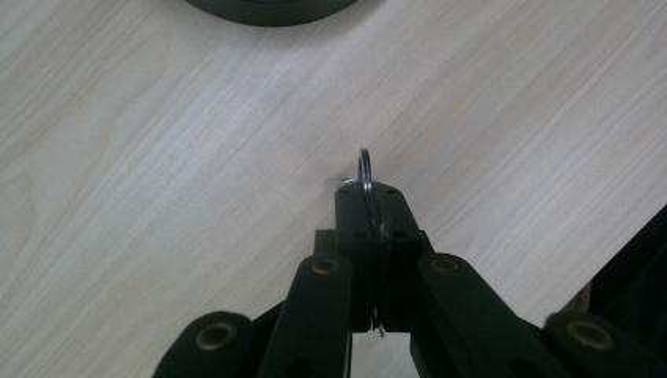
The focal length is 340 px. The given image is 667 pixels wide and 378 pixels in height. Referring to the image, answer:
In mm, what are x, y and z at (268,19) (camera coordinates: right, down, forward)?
(-29, -77, 156)

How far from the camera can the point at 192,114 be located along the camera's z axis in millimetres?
163

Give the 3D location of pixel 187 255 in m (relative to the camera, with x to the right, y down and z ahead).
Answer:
(-0.072, 0.034, 0.170)

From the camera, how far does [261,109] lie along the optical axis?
16.6cm

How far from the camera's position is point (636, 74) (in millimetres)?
182

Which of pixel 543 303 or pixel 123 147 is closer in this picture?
pixel 123 147

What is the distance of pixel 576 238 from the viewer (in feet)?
0.618

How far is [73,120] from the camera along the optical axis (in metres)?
0.159

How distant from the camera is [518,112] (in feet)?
0.583

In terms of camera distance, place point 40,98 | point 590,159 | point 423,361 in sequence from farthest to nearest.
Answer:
point 590,159 → point 40,98 → point 423,361

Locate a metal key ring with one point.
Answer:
(364,174)

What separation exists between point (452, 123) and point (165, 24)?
147 mm

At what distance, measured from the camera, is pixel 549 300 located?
0.191 meters

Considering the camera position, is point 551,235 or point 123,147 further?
point 551,235

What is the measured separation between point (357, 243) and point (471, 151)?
12.2 centimetres

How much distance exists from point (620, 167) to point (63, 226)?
291 millimetres

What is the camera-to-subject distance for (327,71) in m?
0.167

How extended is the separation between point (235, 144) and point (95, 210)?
75 millimetres
